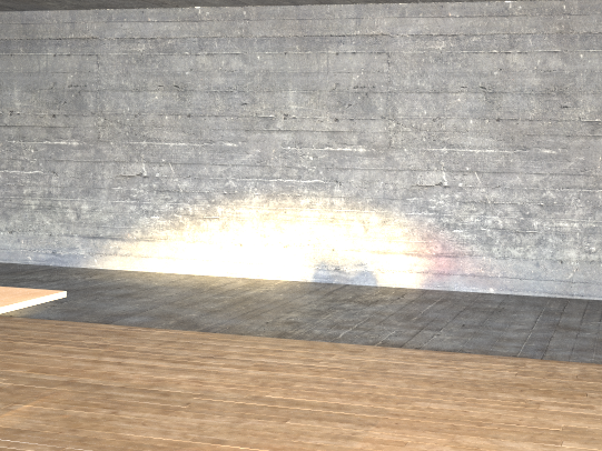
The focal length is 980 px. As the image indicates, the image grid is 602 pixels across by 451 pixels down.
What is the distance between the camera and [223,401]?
4.70 m

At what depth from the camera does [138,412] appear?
450cm

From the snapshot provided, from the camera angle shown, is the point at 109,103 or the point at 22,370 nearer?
the point at 22,370

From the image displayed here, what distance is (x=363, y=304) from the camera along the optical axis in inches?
315

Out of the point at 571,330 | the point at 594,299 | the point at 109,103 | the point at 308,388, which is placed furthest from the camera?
the point at 109,103

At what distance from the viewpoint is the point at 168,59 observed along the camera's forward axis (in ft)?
31.5

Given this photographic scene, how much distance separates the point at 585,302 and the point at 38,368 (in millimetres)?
4783

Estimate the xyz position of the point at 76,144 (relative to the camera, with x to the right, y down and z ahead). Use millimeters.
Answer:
(-2261, -820, 9988)

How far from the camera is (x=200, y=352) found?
5759 mm

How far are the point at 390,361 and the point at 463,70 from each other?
387 centimetres

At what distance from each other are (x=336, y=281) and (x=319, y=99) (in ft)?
5.59

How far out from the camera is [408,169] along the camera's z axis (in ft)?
29.1

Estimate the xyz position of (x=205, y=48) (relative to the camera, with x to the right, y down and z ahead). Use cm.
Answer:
(-93, -172, 946)

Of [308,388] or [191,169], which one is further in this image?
[191,169]

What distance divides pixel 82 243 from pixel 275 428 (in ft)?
20.2

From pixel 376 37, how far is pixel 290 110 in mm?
1069

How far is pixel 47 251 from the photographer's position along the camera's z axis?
1018 cm

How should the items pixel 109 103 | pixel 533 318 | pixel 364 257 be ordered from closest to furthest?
pixel 533 318 → pixel 364 257 → pixel 109 103

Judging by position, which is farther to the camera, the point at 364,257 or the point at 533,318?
the point at 364,257

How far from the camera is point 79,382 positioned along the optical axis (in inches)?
198

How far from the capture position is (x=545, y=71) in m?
8.42

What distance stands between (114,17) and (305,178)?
2567mm

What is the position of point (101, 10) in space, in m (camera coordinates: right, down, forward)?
(-1.99, -2.16, 9.79)
